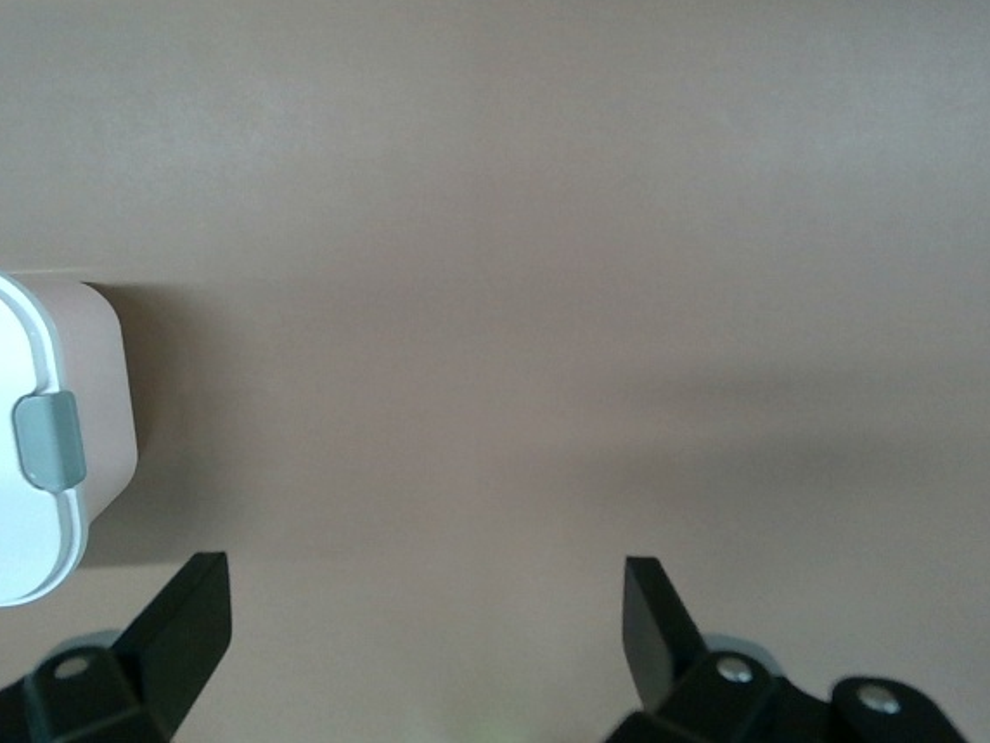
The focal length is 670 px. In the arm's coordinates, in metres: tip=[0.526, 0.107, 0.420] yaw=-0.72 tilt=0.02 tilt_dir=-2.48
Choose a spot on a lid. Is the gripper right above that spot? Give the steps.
Lid: pixel (2, 461)
Going straight down, the gripper lands at: (463, 334)
Offset right in the picture ~ -0.302 m
Offset up in the picture ~ -0.060 m
Picture right, in the arm's axes = (cos(yaw), sin(yaw)) = (cos(-0.72), sin(-0.72)) = (0.752, -0.659)
Picture up, in the arm's axes = (-sin(yaw), cos(yaw)) = (0.659, 0.752)
Move = offset right * picture right + offset up * picture up = -0.302 * (0.752, -0.659) + (-0.060) * (0.659, 0.752) = (-0.267, 0.154) m
New position = tip + move = (0.526, 0.107) + (-0.267, 0.154) = (0.259, 0.261) m
Length of the move = sqrt((-0.267)**2 + 0.154**2) = 0.308 m
Lined up (within 0.02 m)? 0.308 >= 0.02, so no
